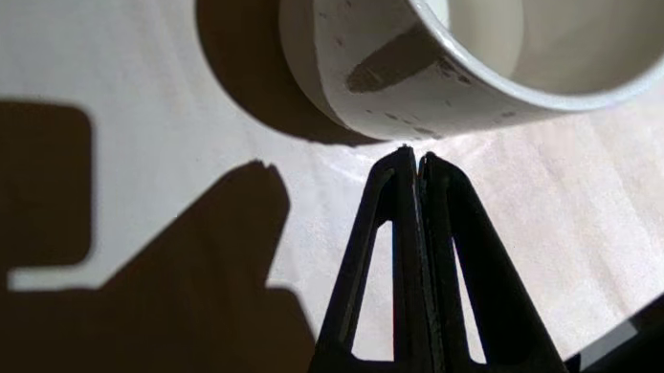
<question>Depth to the point at column 331, row 54, please. Report lengths in millimeters. A rough figure will do. Just the number.</question>
<answer>148</answer>
<question>What's the distance to the point at column 233, row 244 from the camera position? Report lengths in millimeters. A rough figure will do. Just the number.</question>
<answer>199</answer>
<question>Estimate the distance between the camera and the point at column 186, row 44. Report lengths in millimeters. A rough figure will do. Just the number.</question>
<answer>199</answer>
<question>Which is closer: the point at column 438, row 322, the point at column 404, row 75?</question>
<answer>point at column 438, row 322</answer>
<question>From the camera, how far is the point at column 638, row 55? Report lengths in millimeters. A rough figure will do. Just the number.</question>
<answer>127</answer>
<question>If I'm looking through this camera, how far away is the point at column 389, row 27? Report lengths in millimeters. A rough figure will do. Just the number.</question>
<answer>117</answer>
<question>Say how far the point at column 438, row 322 is from the point at column 233, row 244. Report lengths in millimeters. A rough figure will do. Just the number.</question>
<answer>117</answer>
